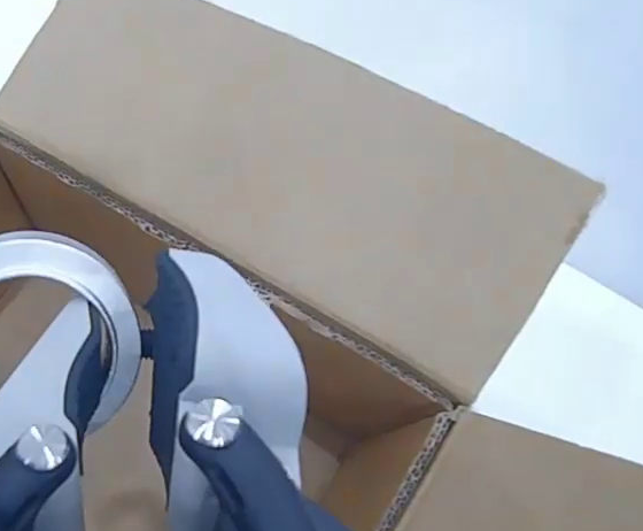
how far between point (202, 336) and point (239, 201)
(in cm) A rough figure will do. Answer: 19 cm
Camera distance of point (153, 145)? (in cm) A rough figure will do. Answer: 29 cm
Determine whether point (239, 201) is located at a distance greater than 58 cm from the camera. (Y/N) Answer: N
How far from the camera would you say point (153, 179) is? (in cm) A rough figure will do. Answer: 28 cm
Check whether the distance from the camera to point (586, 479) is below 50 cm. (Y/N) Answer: Y
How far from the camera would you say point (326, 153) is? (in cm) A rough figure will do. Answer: 29 cm
